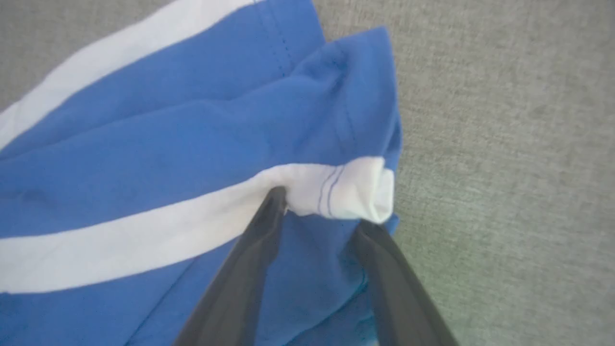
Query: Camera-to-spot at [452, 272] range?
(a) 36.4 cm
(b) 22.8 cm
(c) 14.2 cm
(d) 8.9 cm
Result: (d) 8.9 cm
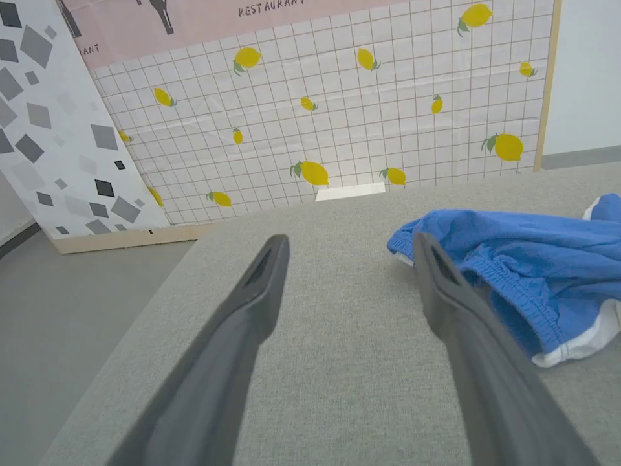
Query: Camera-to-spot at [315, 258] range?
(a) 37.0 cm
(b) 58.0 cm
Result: (a) 37.0 cm
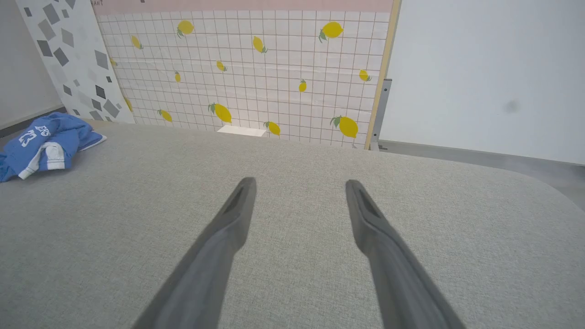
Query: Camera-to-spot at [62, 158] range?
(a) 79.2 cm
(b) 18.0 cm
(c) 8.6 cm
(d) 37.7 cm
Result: (d) 37.7 cm
